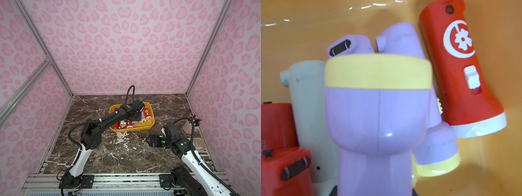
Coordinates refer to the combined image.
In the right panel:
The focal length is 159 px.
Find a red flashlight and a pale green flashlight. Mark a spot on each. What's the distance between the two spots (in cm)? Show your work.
Red flashlight: at (463, 61), depth ≈ 13.4 cm
Pale green flashlight: at (308, 100), depth ≈ 12.0 cm
Offset in the image plane ≈ 12.9 cm
Depth offset = 13.4 − 12.0 = 1.4 cm
Straight-line distance = √(offset in the image plane² + depth offset²) = √(12.9² + 1.4²) = 13.0 cm
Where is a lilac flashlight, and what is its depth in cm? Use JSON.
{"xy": [378, 119], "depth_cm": 6.1}
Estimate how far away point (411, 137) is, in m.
0.065
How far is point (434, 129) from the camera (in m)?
0.126
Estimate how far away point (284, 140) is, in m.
0.121
